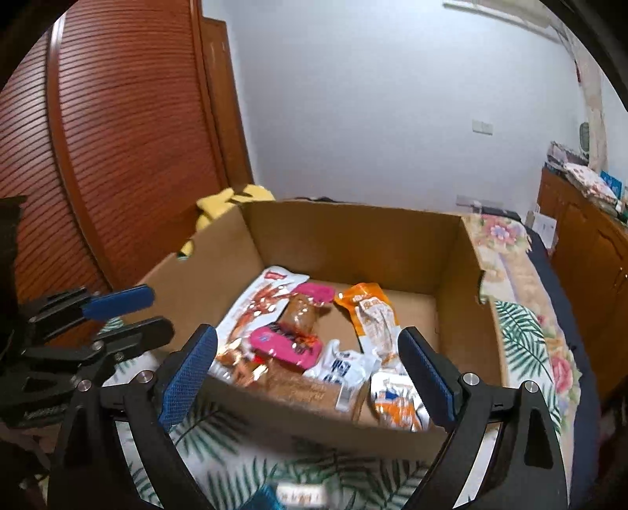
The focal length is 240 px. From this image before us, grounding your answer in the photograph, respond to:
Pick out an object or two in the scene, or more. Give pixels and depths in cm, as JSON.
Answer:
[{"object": "orange pack", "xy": [371, 306], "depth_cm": 28.3}, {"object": "pink pack", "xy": [281, 343], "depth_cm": 24.7}, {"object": "wooden slatted door", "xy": [130, 137], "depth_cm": 58.7}, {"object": "open cardboard box", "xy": [353, 239], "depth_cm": 30.4}]

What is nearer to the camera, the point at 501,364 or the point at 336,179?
the point at 501,364

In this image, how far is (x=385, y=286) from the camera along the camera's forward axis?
1.070 feet

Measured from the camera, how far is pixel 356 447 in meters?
0.138

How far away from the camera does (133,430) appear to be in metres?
0.043

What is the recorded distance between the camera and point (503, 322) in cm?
23.8

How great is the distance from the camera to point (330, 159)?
1.839 metres

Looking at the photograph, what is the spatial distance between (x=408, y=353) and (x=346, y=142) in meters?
1.888

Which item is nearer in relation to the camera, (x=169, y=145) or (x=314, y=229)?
(x=314, y=229)

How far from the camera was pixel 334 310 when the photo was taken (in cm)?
31.0

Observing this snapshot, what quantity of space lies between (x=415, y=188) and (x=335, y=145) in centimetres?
71.8

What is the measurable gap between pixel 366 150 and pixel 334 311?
5.590ft

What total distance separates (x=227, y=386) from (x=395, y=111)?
1.860 metres

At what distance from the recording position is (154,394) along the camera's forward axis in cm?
6.1

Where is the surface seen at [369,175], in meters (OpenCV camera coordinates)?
(0.496, -0.675, 1.801)

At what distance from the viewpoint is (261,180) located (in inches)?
86.14

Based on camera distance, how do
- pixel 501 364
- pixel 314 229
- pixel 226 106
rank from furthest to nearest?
pixel 226 106 → pixel 314 229 → pixel 501 364

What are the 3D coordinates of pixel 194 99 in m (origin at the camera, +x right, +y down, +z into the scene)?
(-0.497, -0.705, 0.801)
